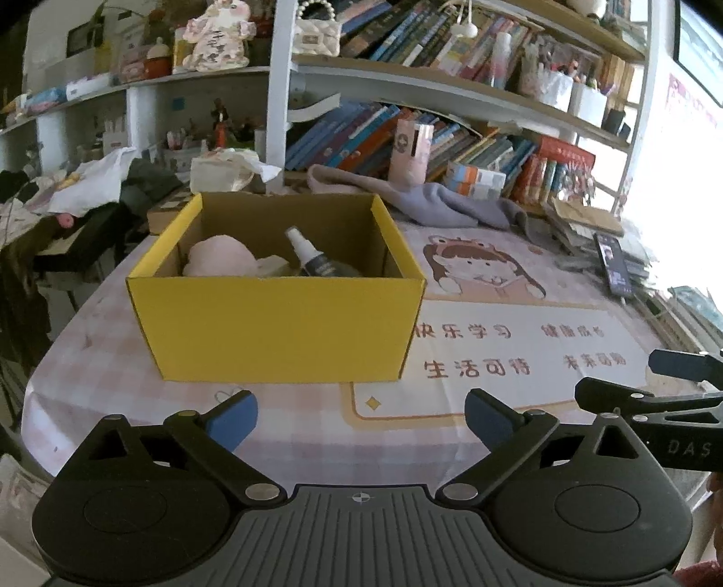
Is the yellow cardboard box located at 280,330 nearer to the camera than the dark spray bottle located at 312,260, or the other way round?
yellow cardboard box
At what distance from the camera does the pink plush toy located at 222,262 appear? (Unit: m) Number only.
0.319
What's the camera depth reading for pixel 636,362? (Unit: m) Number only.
0.399
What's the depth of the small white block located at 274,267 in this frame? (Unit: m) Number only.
0.403
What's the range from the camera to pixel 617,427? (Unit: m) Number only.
0.070
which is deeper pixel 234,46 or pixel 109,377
pixel 234,46
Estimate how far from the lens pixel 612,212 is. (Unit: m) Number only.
0.769
